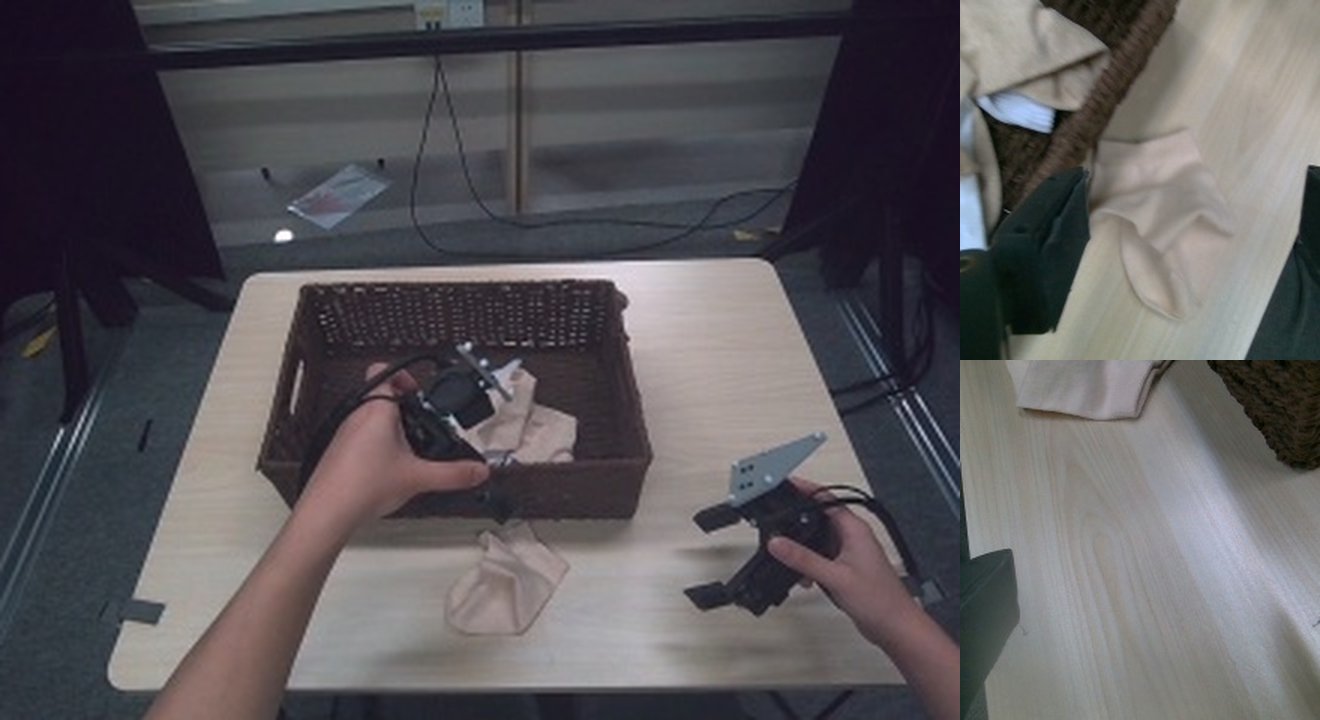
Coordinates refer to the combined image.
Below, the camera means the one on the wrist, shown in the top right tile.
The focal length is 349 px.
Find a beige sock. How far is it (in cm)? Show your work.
Position in the image: (1159, 209)
Endpoints: (1120, 142), (1199, 299)
Size in the image = sqrt((1199 - 1120)^2 + (299 - 142)^2) = 176 px
True size ≈ 12.5 cm
Distance = focal length * true size / size in the image = 349 * 12.5 / 176 = 24.8 cm
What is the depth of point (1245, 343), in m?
0.250
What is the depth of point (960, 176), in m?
0.187
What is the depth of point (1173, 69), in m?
0.265
